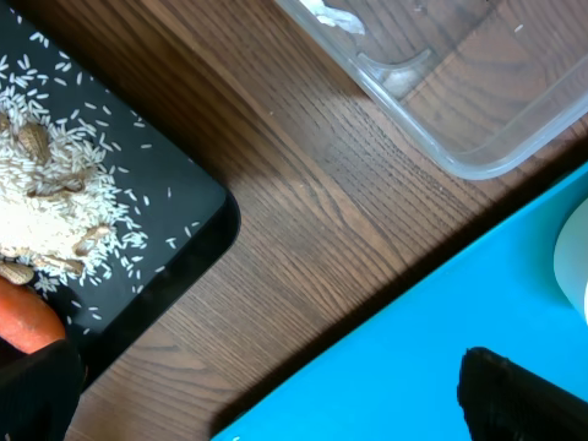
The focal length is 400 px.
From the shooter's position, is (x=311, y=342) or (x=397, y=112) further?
(x=311, y=342)

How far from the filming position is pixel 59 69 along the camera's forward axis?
202 mm

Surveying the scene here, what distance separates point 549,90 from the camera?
0.761ft

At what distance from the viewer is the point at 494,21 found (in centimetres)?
21.5

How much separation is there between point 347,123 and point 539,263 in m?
0.166

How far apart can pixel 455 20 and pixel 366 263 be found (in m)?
0.150

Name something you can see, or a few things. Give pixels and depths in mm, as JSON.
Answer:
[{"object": "black tray", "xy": [173, 210], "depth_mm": 238}, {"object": "food scraps", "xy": [14, 195], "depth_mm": 205}]

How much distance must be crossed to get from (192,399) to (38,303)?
136 millimetres

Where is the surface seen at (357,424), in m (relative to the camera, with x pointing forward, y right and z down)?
(0.324, 0.051, 0.165)

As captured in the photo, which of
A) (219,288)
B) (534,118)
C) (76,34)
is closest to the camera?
(534,118)

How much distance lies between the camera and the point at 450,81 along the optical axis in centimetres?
22.5

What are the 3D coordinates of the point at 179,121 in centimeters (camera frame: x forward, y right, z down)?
(22.1, -6.5, -5.6)

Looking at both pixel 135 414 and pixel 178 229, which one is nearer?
pixel 178 229

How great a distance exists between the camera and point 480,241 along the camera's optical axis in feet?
0.828

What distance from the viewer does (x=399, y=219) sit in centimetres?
25.7

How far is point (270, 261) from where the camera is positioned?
26.1cm

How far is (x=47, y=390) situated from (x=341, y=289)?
0.700 ft

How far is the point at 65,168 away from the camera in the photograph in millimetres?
215
